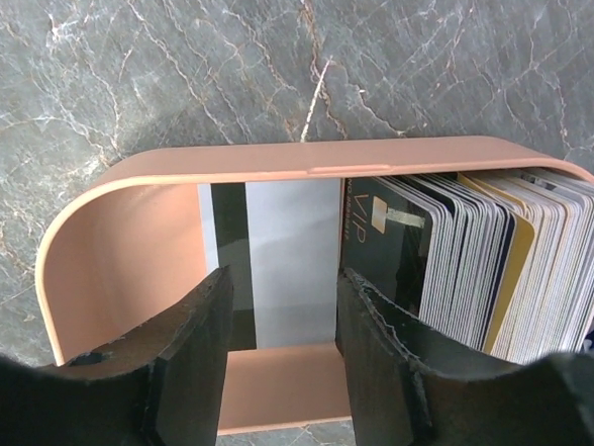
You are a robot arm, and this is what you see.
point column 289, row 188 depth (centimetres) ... 16.7
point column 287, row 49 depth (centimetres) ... 15.2
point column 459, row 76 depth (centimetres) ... 16.4
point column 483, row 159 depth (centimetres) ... 13.2
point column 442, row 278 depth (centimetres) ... 12.7
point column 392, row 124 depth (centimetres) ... 16.8
